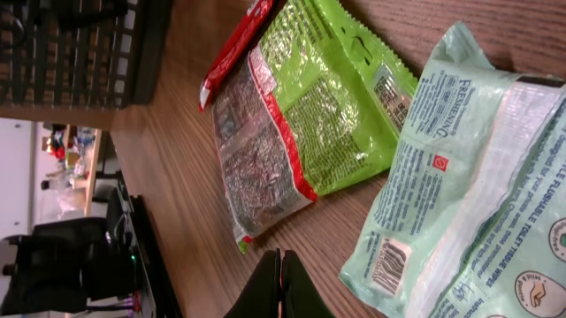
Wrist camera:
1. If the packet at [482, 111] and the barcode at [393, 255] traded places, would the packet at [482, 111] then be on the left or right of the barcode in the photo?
left
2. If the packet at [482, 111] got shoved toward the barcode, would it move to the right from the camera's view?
no
